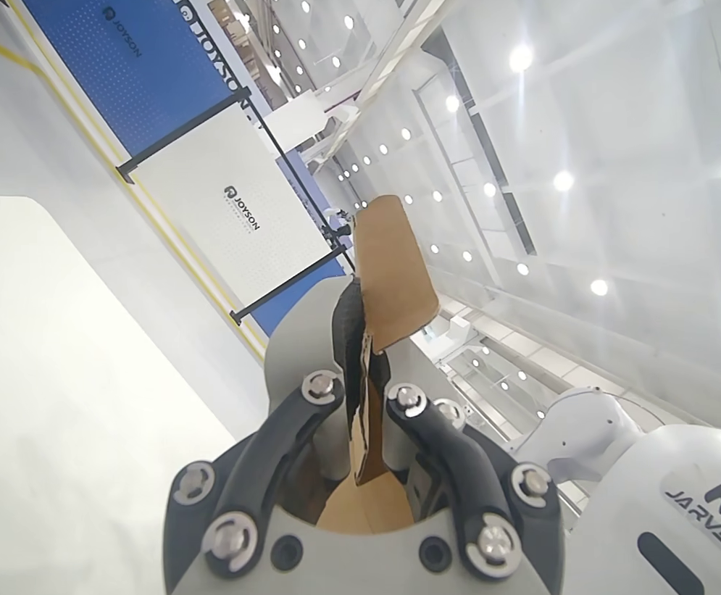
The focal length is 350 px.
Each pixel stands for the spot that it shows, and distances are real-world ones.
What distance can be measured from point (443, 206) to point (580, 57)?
357.5 centimetres

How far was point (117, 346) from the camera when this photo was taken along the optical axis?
0.510 metres

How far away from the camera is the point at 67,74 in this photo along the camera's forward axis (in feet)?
8.136

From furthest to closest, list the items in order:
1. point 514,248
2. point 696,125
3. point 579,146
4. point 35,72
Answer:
point 514,248 > point 579,146 > point 696,125 > point 35,72

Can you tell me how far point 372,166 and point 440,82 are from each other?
2.725m

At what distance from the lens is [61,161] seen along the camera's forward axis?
1.952 m

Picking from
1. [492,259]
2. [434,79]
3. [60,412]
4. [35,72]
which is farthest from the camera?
[492,259]

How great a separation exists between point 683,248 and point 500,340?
357.4cm

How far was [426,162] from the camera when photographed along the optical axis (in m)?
6.551

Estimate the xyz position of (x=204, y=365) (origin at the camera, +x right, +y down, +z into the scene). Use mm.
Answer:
(-992, 433, 2189)

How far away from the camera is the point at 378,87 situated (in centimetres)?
619.6

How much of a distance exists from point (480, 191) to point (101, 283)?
6.069 m

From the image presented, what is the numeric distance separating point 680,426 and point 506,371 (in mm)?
6722

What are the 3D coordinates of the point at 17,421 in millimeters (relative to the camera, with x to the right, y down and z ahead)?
(-325, 117, 307)

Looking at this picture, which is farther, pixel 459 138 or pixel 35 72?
pixel 459 138

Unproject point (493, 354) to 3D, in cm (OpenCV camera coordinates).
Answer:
(268.2, 114.3, 691.4)

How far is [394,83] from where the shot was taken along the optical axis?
6.055 meters

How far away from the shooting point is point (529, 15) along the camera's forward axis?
358.1 centimetres

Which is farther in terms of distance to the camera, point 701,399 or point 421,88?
point 421,88

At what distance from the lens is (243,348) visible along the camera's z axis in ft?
9.406

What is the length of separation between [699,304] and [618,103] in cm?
243.1

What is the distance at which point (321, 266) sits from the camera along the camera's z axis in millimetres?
3059

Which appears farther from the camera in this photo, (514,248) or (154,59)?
(514,248)
